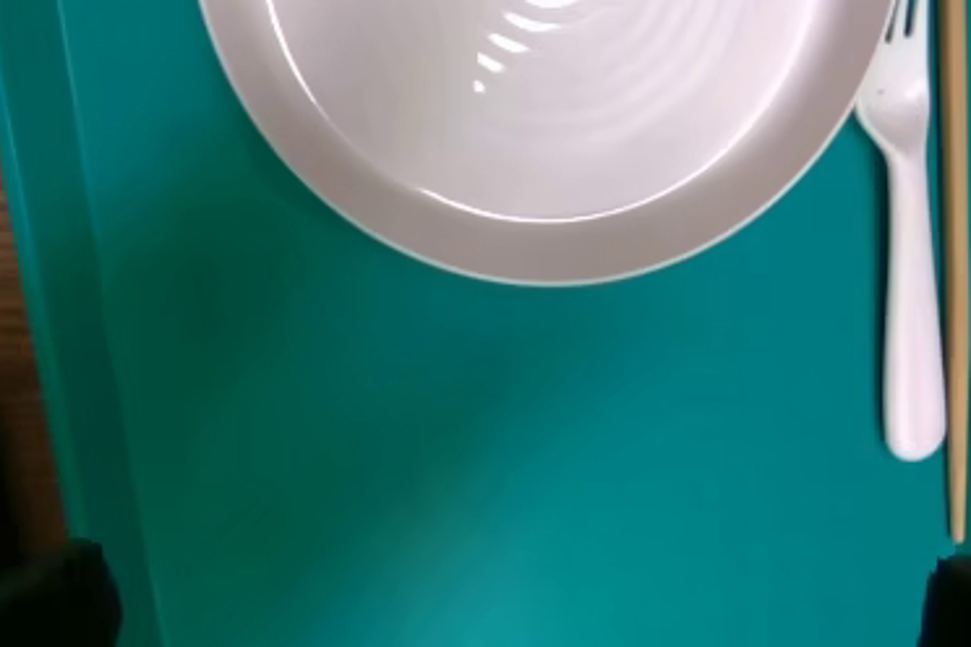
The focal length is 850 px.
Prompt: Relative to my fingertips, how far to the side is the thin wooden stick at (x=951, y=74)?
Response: For the thin wooden stick at (x=951, y=74): 5.1in to the right.

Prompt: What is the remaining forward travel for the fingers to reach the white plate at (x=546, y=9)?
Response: Roughly 6.9in ahead of the tips.

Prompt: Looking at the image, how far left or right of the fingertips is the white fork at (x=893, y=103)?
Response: Estimate: 4.4in to the right.

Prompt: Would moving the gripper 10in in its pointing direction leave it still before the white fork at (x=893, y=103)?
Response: No.

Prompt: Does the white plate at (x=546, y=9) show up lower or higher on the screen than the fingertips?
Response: In the 2D image, the white plate at (x=546, y=9) appears higher than the fingertips.

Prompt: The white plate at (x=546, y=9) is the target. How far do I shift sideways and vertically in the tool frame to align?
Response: The sideways and vertical offset from the gripper's axis to the white plate at (x=546, y=9) is 0.3in to the right and 1.5in up.

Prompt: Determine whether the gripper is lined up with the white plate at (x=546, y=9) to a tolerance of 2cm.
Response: No.

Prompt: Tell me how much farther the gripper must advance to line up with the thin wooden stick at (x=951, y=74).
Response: That'd be 7.3in.

